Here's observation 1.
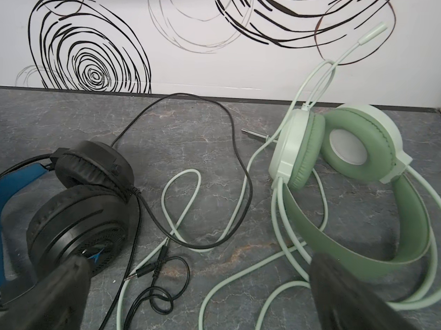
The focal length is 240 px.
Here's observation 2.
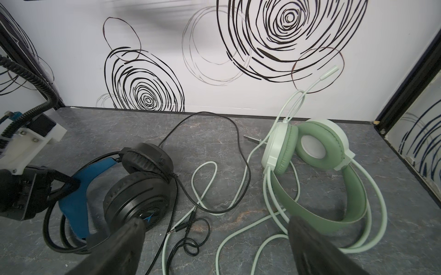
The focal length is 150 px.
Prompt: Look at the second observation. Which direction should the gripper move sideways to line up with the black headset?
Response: Left.

